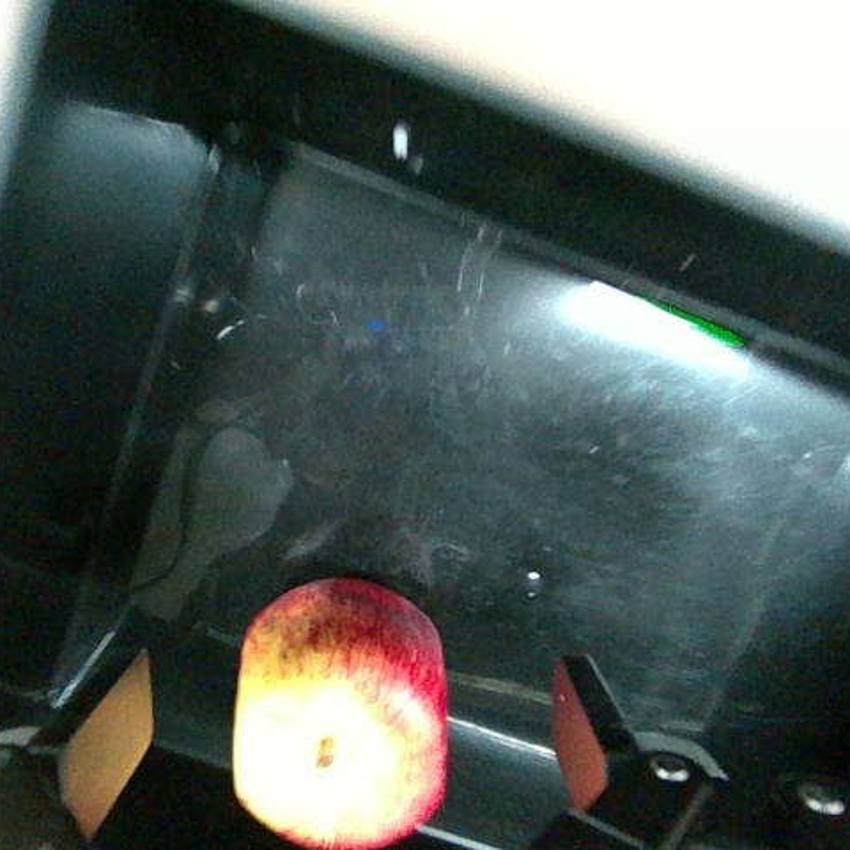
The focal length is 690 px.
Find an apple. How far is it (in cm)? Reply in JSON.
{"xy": [340, 737], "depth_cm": 18.5}
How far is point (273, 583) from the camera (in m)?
0.25
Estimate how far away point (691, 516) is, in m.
0.24
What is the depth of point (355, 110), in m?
0.16
